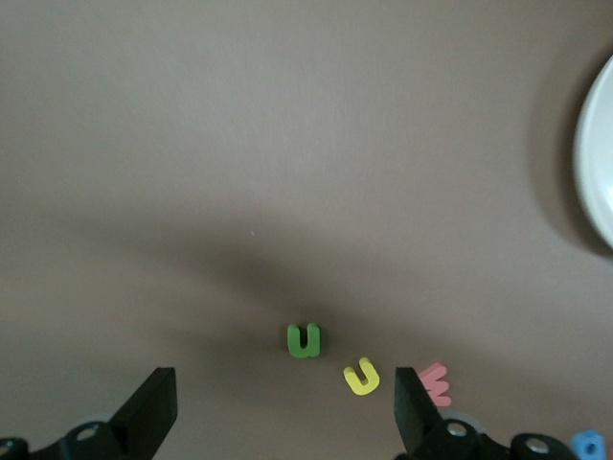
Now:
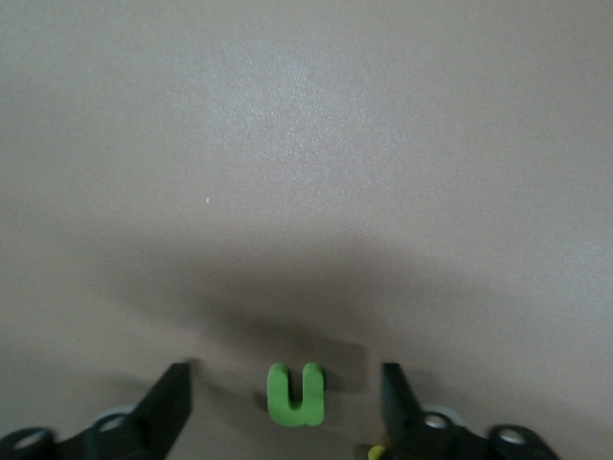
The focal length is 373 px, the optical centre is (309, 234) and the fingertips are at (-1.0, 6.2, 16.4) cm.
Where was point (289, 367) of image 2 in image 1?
[299, 325]
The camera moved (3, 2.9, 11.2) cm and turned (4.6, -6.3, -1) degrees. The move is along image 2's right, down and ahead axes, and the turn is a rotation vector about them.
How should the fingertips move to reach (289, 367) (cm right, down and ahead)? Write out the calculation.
In image 1: (299, 325)
Lens distortion: small
Without the rotation = (299, 325) rotated by (-4.6, 6.3, 1) degrees = (338, 358)
Parallax in x = 338 - 289 = 49 px
Pixels from centre = 338 - 309 = 29 px
Depth = (focal length × move right - pixels from centre × move ahead) / parallax = (373 × 3 - 29 × 11.2) / 49 = (1119 - 324.8) / 49 = 794.2 / 49 = 16.2 cm
Right of the camera = (x - centre x) × depth / focal length = (289 - 309) × 16.2 / 373 = -0.9 cm
Down from the camera = (y - centre y) × depth / focal length = (367 - 234) × 16.2 / 373 = 5.8 cm
From the fingertips = (right, down, depth) - fingertips = (-0.9, 5.8, 16.2) - (-1.0, 6.2, 16.4) = (0.1, -0.4, -0.2) cm
If I closed now, would that point be between the fingertips? yes
